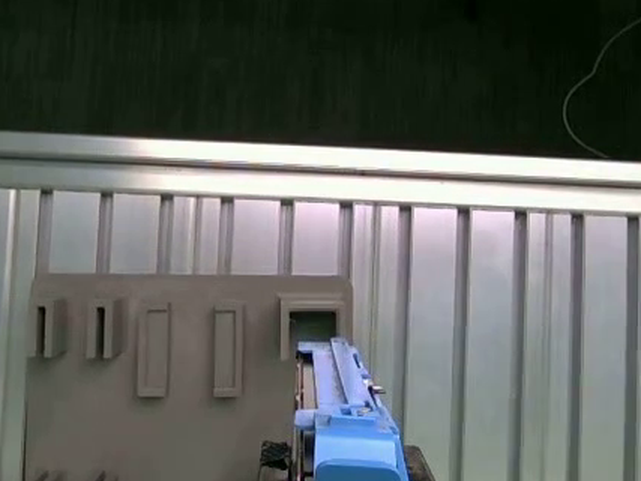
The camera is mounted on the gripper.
Query: Pixel (2, 96) — depth (mm)? Say it as you would aloud.
Result: One thousand one hundred seventy-four millimetres.
Query: Is a grey fixture plate visible?
Result: Yes.
